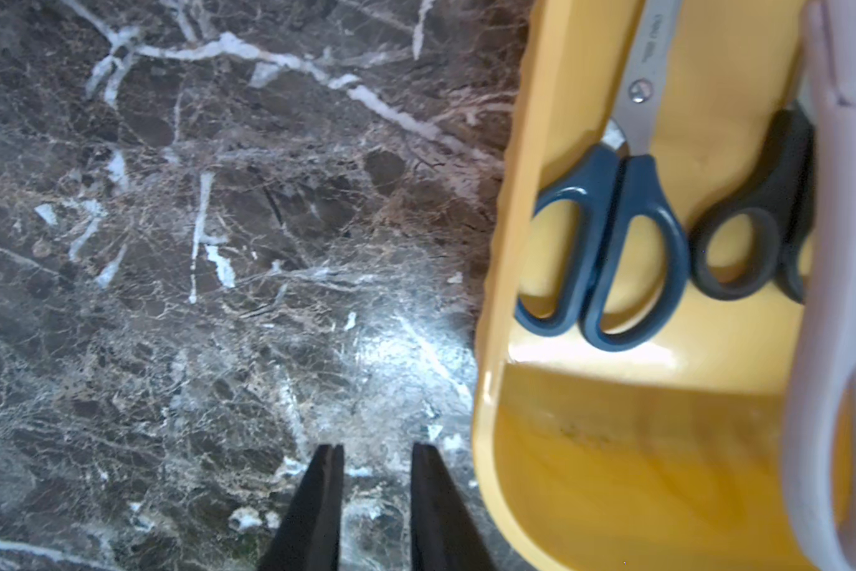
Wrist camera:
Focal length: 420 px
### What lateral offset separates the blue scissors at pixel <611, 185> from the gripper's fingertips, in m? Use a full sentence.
Seen from the wrist camera, the blue scissors at pixel <611, 185> is offset from the fingertips by 0.087 meters right.

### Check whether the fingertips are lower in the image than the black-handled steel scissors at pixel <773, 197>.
Yes.

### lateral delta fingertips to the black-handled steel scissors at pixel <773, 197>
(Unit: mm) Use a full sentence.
To be in line with the black-handled steel scissors at pixel <773, 197>, the fingertips should slide 144 millimeters right.

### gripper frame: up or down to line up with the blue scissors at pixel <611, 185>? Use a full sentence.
To aim directly at the blue scissors at pixel <611, 185>, the end effector must shift, in its own frame, up.

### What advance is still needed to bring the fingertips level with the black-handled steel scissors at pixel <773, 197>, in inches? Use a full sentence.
The gripper's remaining advance to be level with the black-handled steel scissors at pixel <773, 197> is 3.0 inches.

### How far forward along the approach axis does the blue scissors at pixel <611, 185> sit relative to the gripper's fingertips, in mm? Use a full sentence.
The axial distance from the jaws to the blue scissors at pixel <611, 185> is 82 millimeters.

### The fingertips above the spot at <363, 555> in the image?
Yes.

